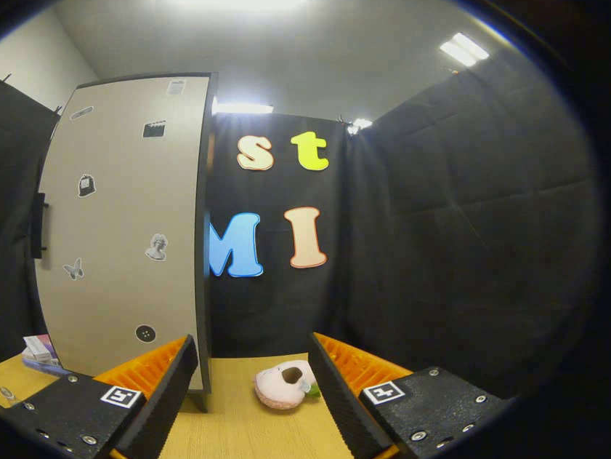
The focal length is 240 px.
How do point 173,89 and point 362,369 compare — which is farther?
point 173,89

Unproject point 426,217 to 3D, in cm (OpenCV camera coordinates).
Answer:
(44.7, -5.1, 76.7)

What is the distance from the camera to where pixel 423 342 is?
0.64m

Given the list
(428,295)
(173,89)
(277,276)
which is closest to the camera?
(173,89)

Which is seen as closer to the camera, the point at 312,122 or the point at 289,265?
the point at 289,265

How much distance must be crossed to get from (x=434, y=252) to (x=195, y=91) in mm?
855

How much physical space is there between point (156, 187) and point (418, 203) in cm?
83.3

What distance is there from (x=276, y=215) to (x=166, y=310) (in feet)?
2.41

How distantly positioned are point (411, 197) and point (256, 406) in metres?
0.92

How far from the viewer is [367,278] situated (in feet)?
3.08

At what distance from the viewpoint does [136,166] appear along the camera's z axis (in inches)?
11.36

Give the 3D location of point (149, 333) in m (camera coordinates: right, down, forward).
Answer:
(-0.251, 0.204, 0.287)

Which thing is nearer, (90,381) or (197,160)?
(90,381)

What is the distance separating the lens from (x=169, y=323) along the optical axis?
0.31 meters

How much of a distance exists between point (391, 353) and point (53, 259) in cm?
101.7

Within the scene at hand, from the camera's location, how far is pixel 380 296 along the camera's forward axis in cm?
86.0

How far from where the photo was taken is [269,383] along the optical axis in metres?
0.45

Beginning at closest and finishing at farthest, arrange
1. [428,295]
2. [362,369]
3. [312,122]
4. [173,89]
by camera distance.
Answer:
[362,369] < [173,89] < [428,295] < [312,122]

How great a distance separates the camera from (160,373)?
0.08m

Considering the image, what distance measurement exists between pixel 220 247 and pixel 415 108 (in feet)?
3.63

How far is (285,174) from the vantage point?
107.5 cm

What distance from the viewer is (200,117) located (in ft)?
1.21

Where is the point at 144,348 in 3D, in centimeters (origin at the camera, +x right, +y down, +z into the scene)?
(-26.1, 23.9, 27.6)
